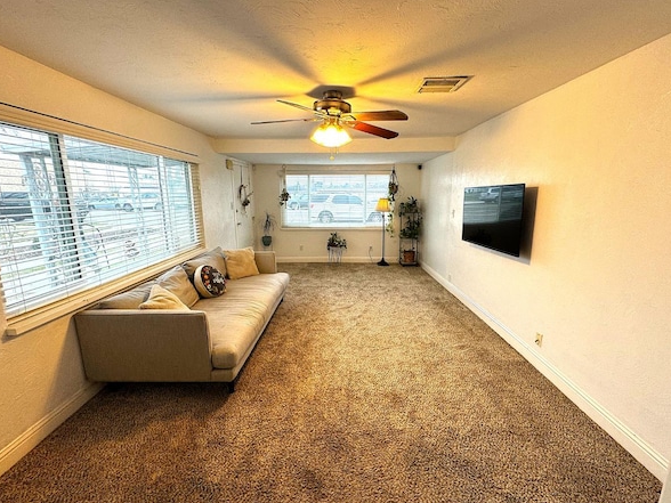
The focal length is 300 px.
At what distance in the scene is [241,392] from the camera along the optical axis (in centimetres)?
223

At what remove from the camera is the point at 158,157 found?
3.19 meters

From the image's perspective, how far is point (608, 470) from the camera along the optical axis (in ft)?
5.22

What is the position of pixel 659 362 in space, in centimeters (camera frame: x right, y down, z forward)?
(168, 57, 155)

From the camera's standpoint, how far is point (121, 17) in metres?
1.33

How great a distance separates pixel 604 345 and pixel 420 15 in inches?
85.4

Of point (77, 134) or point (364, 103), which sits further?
point (364, 103)

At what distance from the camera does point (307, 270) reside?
227 inches

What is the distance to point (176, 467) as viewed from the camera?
5.33 feet

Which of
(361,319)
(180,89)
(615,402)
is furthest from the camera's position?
(361,319)

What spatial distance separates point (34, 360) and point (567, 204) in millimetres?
3632

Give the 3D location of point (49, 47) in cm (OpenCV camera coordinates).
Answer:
(-154, -110, 161)

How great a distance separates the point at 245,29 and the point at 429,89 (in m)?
1.41

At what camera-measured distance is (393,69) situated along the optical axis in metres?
1.88

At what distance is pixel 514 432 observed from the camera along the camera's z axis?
1.84 m

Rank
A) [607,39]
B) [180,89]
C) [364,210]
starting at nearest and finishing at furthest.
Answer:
[607,39], [180,89], [364,210]

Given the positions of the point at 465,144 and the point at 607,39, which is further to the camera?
the point at 465,144

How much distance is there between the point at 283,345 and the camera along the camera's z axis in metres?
2.93

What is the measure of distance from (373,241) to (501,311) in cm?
357

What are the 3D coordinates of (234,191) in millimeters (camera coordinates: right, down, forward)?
(-1724, -1035, 5114)

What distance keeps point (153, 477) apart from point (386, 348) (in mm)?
1941

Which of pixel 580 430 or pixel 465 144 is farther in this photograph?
pixel 465 144

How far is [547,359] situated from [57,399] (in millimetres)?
3516
